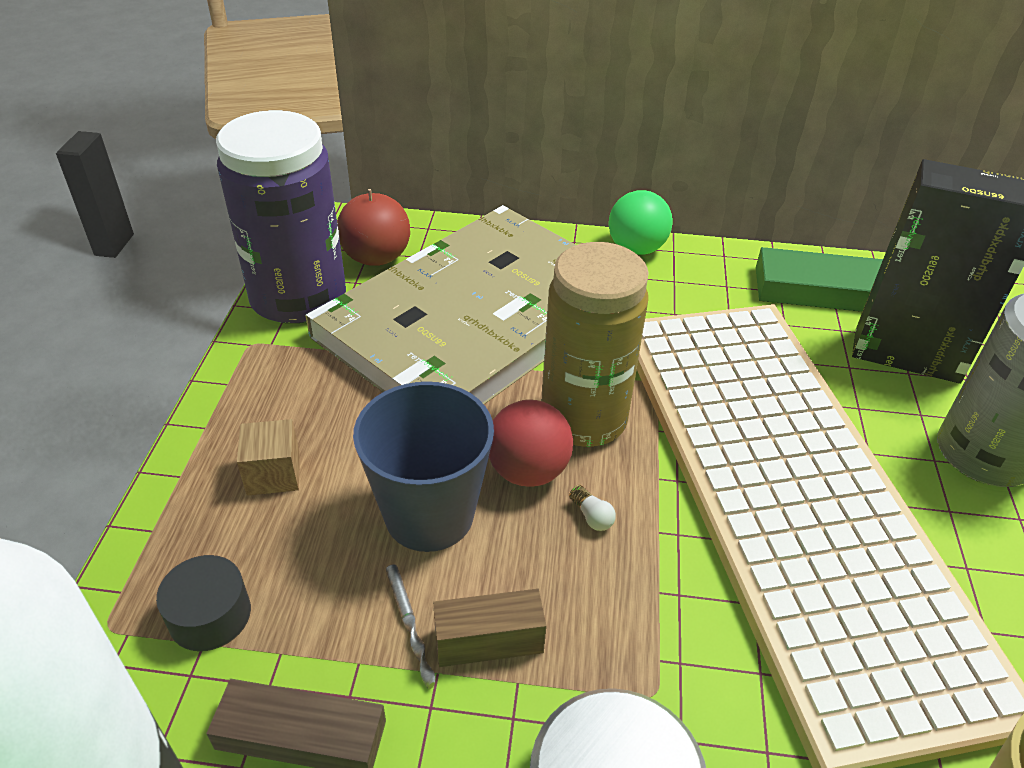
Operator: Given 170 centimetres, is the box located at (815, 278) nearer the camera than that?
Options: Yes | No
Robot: Yes
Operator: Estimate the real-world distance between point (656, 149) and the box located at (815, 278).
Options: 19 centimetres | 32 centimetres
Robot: 32 centimetres
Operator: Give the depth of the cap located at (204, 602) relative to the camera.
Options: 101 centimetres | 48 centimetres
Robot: 48 centimetres
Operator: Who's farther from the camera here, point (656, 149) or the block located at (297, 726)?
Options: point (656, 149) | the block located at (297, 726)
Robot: point (656, 149)
